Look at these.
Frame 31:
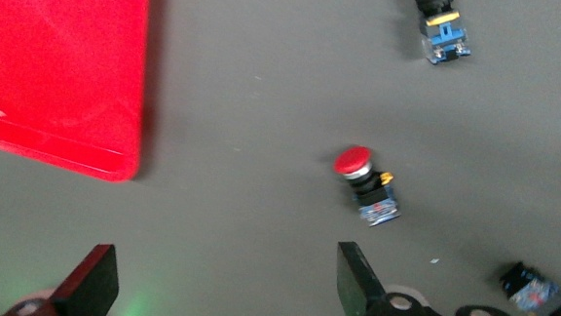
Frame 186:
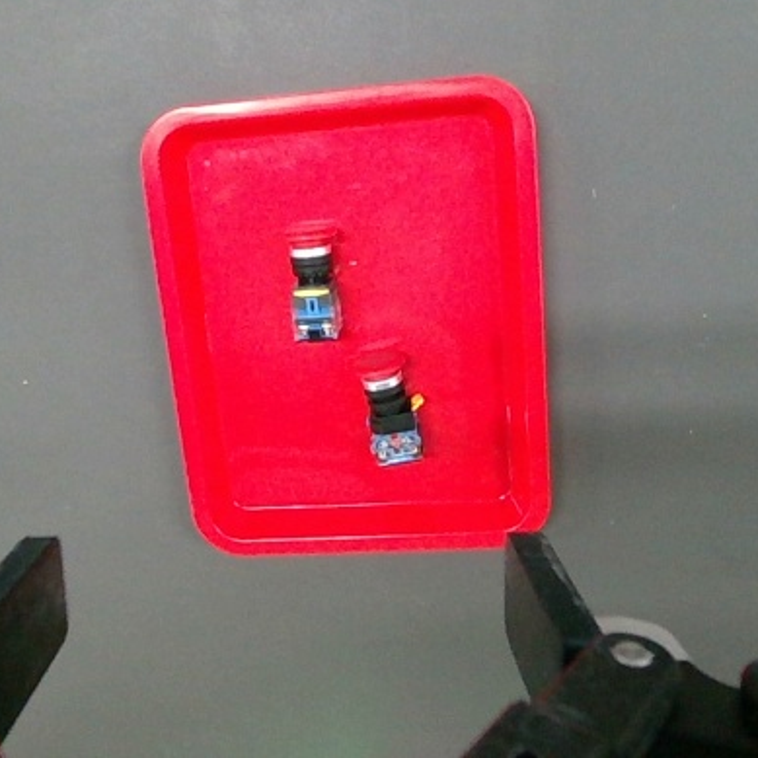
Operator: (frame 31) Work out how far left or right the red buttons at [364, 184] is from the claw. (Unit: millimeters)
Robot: 120 mm right.
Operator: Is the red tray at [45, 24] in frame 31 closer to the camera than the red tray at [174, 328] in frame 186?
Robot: Yes.
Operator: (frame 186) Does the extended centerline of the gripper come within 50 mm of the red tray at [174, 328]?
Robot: No.
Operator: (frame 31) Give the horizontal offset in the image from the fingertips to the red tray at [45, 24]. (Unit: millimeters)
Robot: 225 mm left.
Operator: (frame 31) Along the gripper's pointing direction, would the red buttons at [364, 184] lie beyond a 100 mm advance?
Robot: Yes.
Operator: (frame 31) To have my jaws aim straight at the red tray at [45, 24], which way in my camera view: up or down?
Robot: Up.
